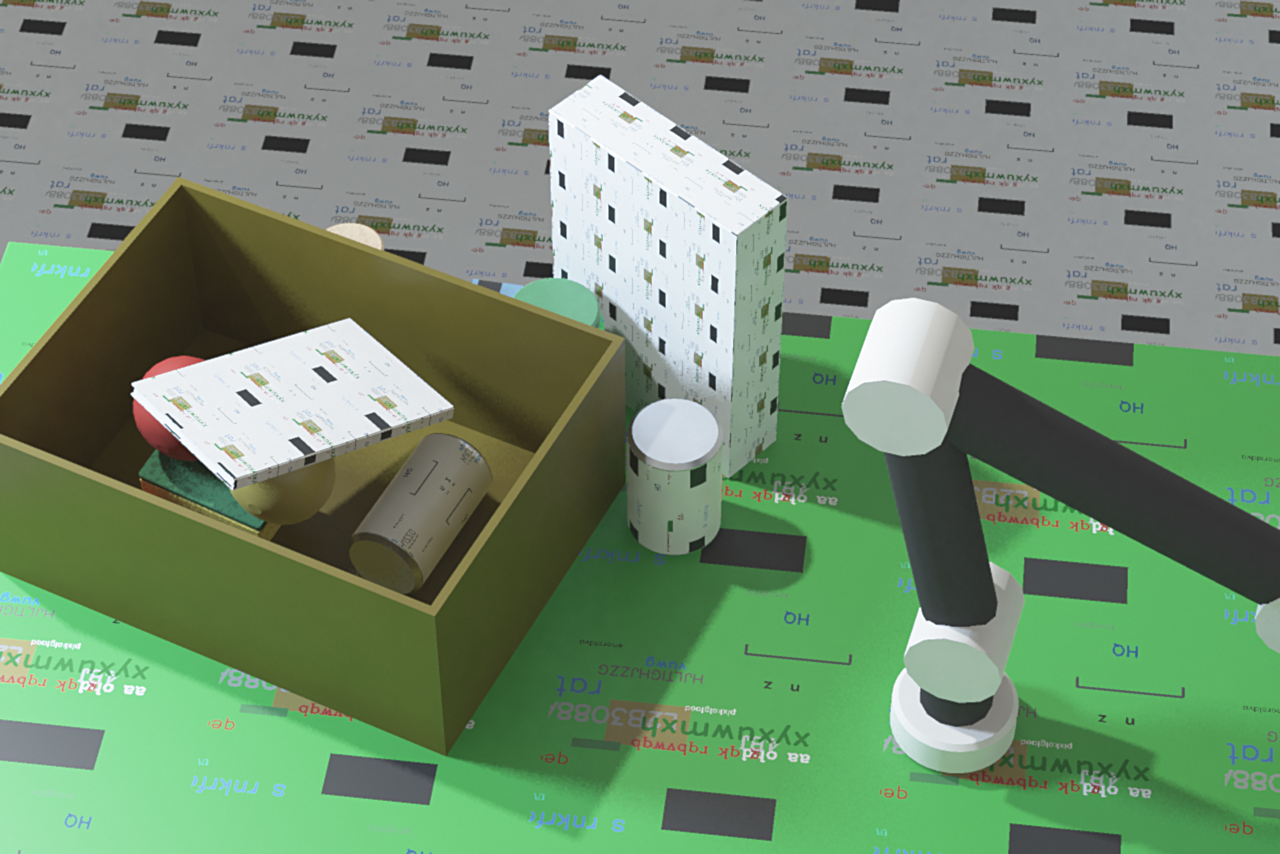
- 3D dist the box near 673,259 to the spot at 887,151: 5.6 feet
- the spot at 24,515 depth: 7.7 feet
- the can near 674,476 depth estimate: 7.7 feet
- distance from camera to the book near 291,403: 7.6 feet
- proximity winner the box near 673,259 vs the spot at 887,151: the box near 673,259
